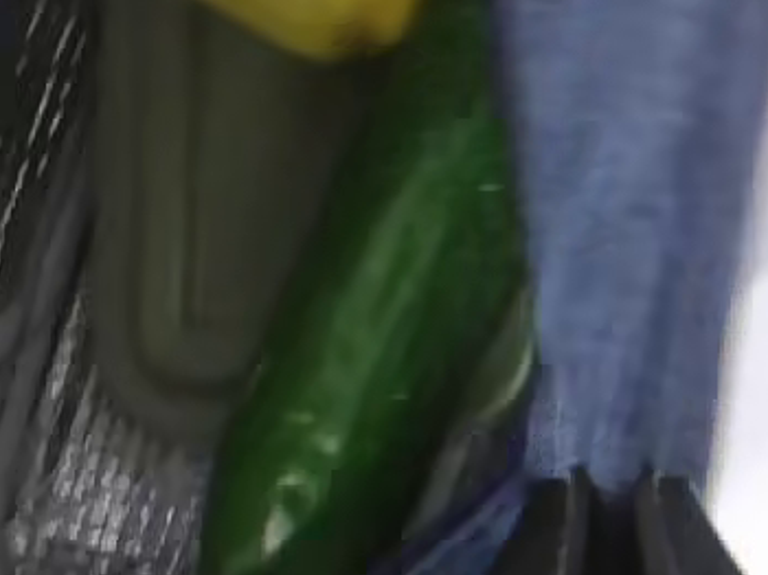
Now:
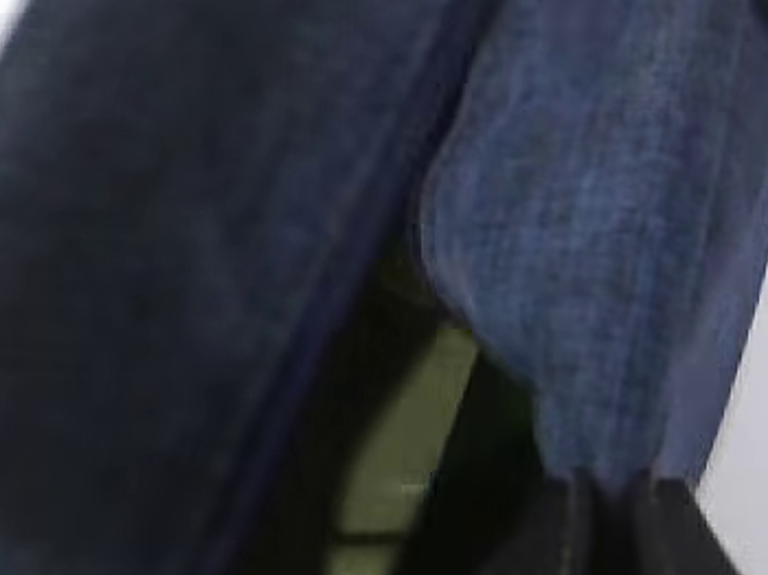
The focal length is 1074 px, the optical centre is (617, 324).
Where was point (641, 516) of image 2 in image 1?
on the gripper
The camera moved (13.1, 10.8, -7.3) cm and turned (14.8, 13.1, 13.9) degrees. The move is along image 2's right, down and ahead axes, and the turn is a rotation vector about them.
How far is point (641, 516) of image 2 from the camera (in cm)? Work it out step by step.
Same point in image 1: it moves with the camera, so can't triangulate
Estimated depth: about 10.5 cm
